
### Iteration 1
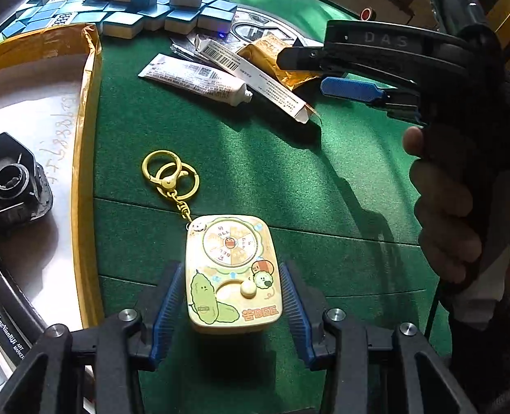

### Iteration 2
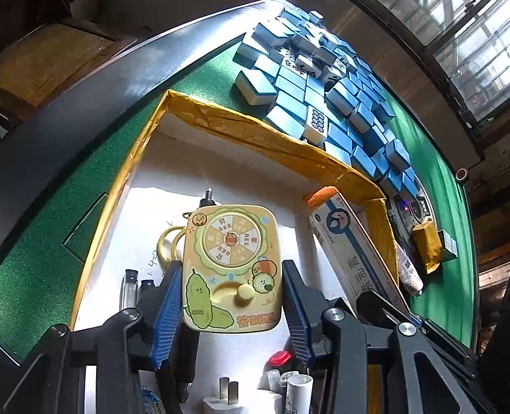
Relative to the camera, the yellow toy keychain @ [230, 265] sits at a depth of 110 millimetres.
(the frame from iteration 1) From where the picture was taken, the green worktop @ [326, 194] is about 209 millimetres away.
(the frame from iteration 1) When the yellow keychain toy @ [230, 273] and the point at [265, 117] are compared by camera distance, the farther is the point at [265, 117].
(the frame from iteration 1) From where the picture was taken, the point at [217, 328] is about 103 millimetres away.
